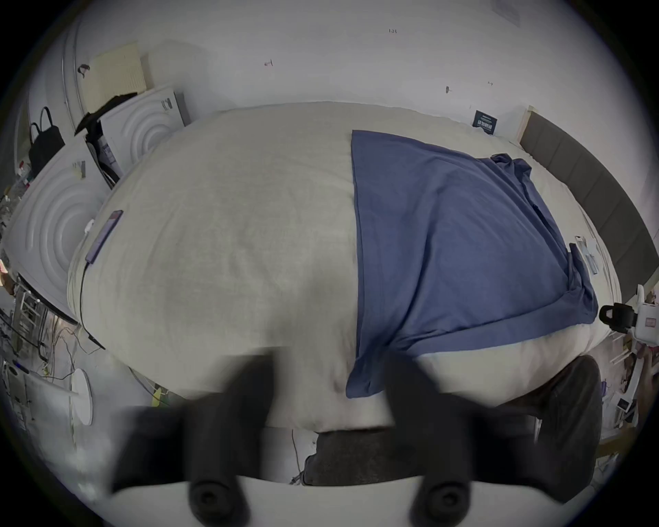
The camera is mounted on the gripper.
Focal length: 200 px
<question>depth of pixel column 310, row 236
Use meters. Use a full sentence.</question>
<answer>The camera sees pixel column 310, row 236 at a depth of 0.235 m.</answer>
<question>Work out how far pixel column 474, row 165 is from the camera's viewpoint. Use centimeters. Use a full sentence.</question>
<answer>The camera is separated from pixel column 474, row 165 by 36.0 cm.</answer>
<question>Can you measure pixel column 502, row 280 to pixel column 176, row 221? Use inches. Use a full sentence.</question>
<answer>A string stretched from pixel column 502, row 280 to pixel column 176, row 221 would measure 19.8 in.</answer>
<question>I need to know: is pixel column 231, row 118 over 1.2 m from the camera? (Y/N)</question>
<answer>N</answer>
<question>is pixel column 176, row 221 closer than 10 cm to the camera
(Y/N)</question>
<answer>N</answer>
